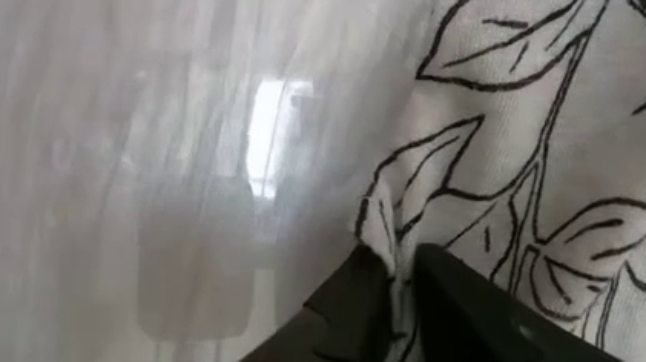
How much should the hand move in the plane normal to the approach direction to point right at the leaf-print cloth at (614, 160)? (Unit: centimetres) right: 4.7 cm; up: 2.3 cm
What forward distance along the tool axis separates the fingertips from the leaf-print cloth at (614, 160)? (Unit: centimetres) around 0.7 cm
